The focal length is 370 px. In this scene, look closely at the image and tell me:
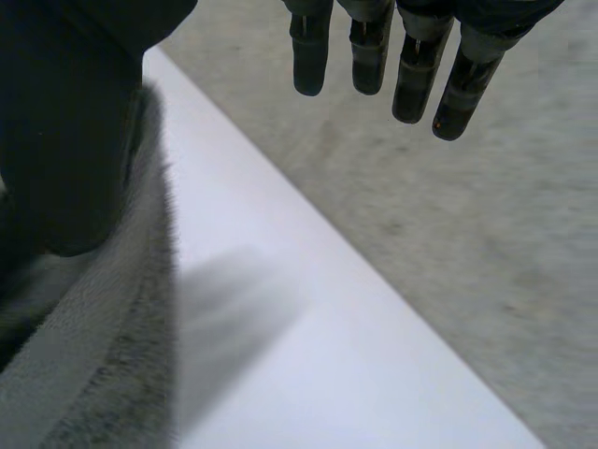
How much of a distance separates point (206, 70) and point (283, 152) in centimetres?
22.0

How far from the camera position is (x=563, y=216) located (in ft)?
1.619

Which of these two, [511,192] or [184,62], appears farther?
[184,62]

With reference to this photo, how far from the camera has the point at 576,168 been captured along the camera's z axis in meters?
0.479

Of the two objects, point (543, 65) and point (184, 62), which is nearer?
point (543, 65)

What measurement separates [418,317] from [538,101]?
1.147ft

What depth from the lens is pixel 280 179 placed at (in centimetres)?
62.9

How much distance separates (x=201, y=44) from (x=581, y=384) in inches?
32.44

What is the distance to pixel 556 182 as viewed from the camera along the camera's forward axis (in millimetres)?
491

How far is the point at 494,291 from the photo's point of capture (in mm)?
544

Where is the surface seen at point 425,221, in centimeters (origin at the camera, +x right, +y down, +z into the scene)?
(20.1, 0.0, 56.8)

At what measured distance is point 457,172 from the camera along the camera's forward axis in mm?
539

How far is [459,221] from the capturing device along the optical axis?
0.548m

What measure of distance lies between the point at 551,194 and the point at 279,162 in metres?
0.412

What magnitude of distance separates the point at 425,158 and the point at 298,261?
0.250 metres

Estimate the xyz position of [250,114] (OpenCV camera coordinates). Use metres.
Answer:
(-0.081, -0.192, 0.662)

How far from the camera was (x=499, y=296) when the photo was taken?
1.778ft

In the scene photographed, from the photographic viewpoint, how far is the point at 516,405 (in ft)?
1.822

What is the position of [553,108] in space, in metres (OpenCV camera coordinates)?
(0.339, -0.148, 0.479)

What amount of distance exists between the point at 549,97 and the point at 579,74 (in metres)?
0.039
